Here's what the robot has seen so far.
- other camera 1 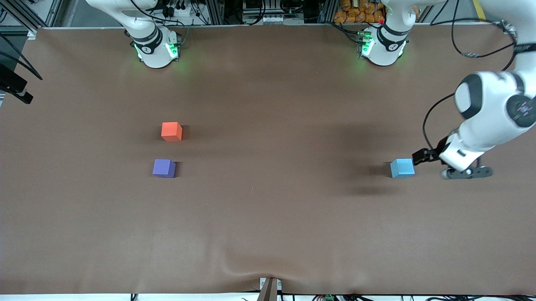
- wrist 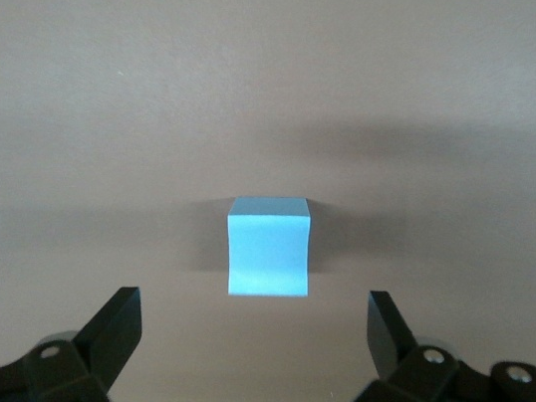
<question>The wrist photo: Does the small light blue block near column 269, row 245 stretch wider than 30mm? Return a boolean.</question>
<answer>true</answer>
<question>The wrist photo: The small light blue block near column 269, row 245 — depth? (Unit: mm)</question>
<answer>274mm</answer>
